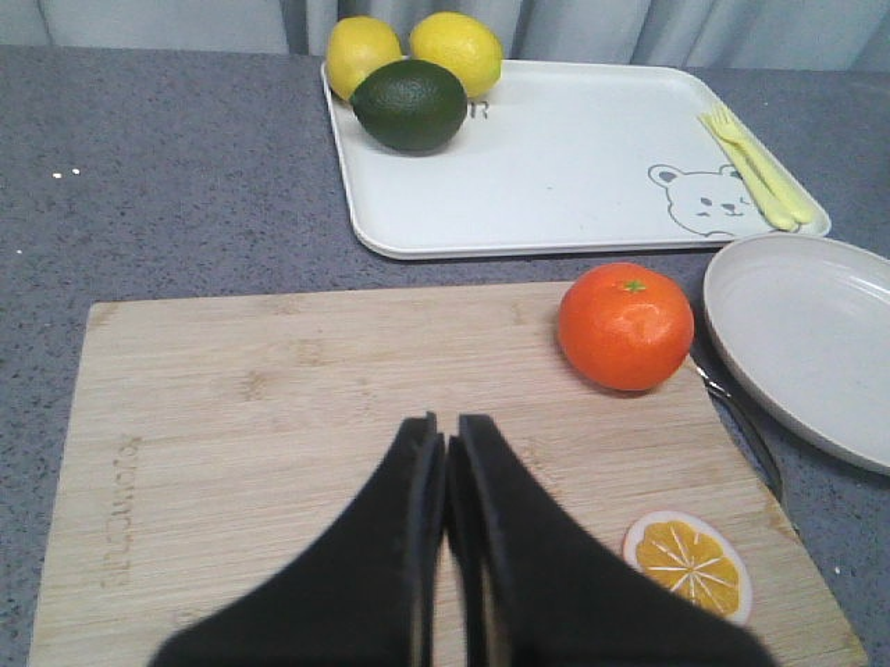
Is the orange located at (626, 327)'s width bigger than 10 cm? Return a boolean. False
